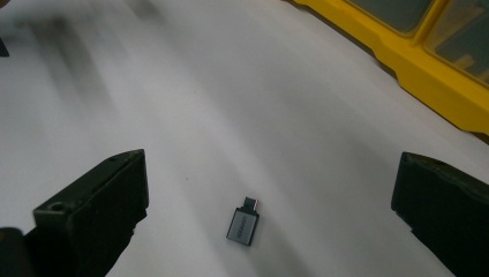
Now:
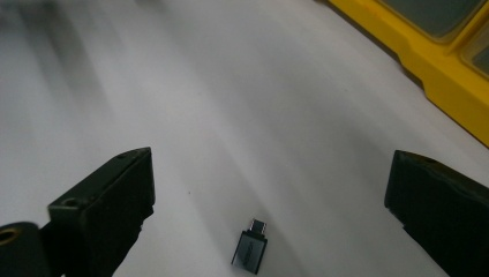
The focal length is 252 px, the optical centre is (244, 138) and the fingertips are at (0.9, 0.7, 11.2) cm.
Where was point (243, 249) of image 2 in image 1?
[237, 223]
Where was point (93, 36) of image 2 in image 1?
[99, 46]
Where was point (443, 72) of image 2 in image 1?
[410, 61]
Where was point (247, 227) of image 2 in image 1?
[240, 205]
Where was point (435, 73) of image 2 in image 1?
[405, 63]
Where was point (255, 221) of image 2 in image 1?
[247, 198]
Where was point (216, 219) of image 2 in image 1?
[211, 200]
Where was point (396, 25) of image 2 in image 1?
[367, 23]
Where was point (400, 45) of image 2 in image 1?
[373, 41]
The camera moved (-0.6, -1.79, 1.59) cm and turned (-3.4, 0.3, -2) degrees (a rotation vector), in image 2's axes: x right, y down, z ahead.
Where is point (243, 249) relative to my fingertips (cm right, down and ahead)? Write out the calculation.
Same point in image 1: (237, 223)
Lens distortion: small
With the camera's turn undone = (237, 223) rotated by (3.4, -0.3, 2) degrees = (233, 206)
Shift in y = 206 − 249 = -43 px
Pixels from centre = 206 − 138 = 68 px
Depth = (focal length × move down − pixels from centre × move ahead) ÷ shift = (252 × (-1.79) − 68 × 1.59) ÷ (-43) = (-451.08 − 108.12) ÷ (-43) = -559.2 ÷ (-43) = 13.0 cm
Right of the camera = (x − centre x) × depth ÷ focal length = (243 − 244) × 13.0 ÷ 252 = -0.1 cm
Down from the camera = (y − centre y) × depth ÷ focal length = (249 − 138) × 13.0 ÷ 252 = 5.7 cm
From the fingertips = (right, down, depth) − fingertips = (-0.1, 5.7, 13.0) − (0.9, 0.7, 11.2) = (-1.0, 5.0, 1.8) cm
Would the fingertips close on that exact spot? no
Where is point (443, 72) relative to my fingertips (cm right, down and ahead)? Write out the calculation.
Same point in image 1: (410, 61)
Lens distortion: small
With the camera's turn undone = (410, 61) rotated by (3.4, -0.3, 2) degrees = (414, 51)
Shift in x = 414 − 443 = -29 px
Pixels from centre = 414 − 244 = 170 px
Depth = (focal length × move right − pixels from centre × move ahead) ÷ shift = (252 × (-0.6) − 170 × 1.59) ÷ (-29) = (-151.2 − 270.3) ÷ (-29) = -421.5 ÷ (-29) = 14.5 cm
Right of the camera ≈ 11.6 cm
Down from the camera ≈ -3.9 cm
From the fingertips = (right, down, depth) − fingertips = (11.6, -3.9, 14.5) − (0.9, 0.7, 11.2) = (10.7, -4.6, 3.3) cm
Would the fingertips close on that exact spot? no
